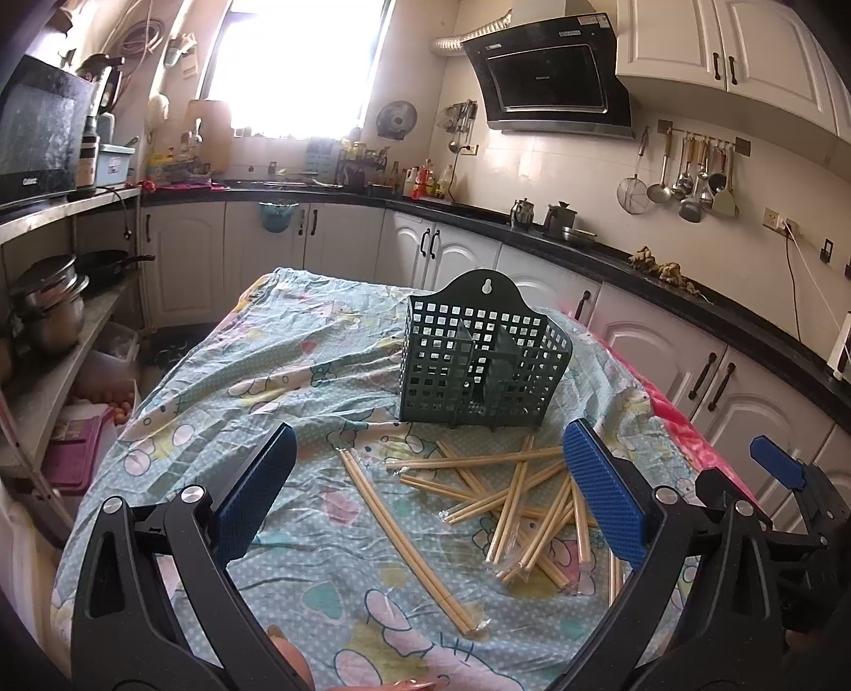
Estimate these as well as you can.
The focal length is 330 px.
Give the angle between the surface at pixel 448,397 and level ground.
90 degrees

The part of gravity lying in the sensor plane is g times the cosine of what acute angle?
26 degrees

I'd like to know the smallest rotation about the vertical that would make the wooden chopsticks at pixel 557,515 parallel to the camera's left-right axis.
52 degrees

